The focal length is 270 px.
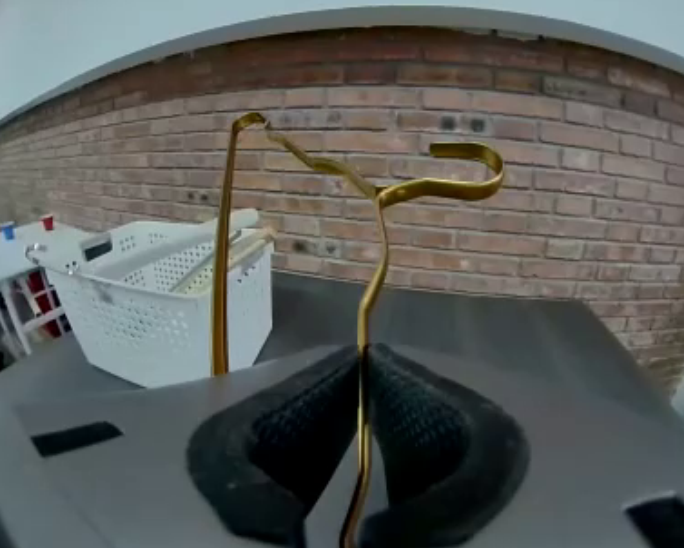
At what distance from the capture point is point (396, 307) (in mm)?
675

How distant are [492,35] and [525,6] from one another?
0.140 metres

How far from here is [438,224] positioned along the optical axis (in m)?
0.667

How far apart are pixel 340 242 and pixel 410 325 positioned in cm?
29.8

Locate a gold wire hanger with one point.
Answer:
[423,189]

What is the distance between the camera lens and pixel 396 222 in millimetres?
694

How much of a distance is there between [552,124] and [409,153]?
1.227 ft

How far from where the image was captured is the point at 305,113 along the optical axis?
635 mm

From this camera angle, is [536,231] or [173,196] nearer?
[536,231]

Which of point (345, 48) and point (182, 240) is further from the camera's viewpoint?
point (345, 48)

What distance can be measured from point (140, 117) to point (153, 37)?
345 millimetres

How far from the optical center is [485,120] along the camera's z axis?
0.529 metres

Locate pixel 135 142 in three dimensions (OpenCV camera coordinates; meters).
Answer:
(-0.793, -0.447, 0.827)

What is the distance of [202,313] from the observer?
31.6 cm

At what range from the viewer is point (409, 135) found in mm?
593

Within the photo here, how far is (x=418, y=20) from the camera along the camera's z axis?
1.361ft

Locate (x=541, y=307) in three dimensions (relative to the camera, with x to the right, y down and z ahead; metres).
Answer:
(0.519, 0.111, 0.633)

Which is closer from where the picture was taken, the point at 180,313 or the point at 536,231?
the point at 180,313
